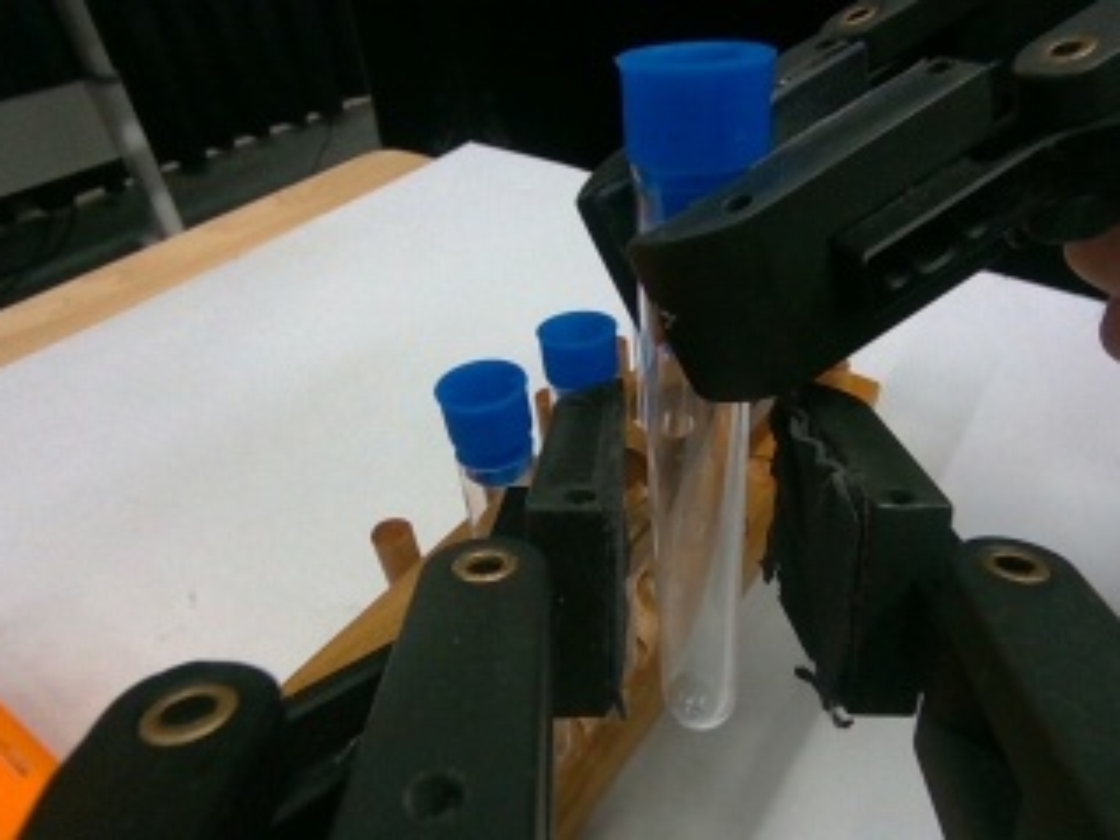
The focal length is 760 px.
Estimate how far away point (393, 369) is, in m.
0.350
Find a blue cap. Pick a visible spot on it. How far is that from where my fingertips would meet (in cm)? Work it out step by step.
Where the fingertips would meet: pixel (698, 472), depth ≈ 11.4 cm
Blue cap: pixel (481, 390), depth ≈ 13.5 cm
Ahead = object depth - fingertip depth = 13.5 - 11.4 = 2.1 cm
Right of the fingertips ≈ -3.7 cm
Down from the fingertips ≈ -1.3 cm
Distance = sqrt(ahead^2 + right^2 + down^2) = sqrt(2.1^2 + (-3.7)^2 + (-1.3)^2) = 4.4 cm
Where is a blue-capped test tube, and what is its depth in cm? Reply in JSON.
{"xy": [698, 85], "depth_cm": 6.3}
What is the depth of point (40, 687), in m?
0.229
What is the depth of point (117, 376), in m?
0.349
